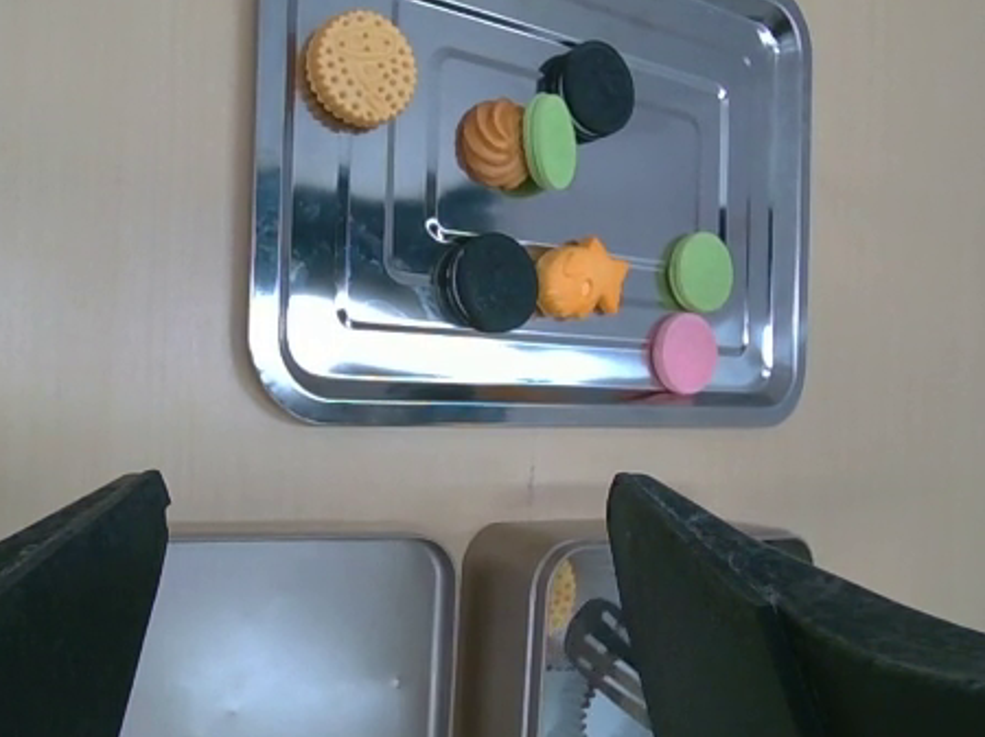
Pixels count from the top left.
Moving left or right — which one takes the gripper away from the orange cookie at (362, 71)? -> right
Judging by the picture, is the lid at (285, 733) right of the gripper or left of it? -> left
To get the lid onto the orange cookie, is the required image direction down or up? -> up
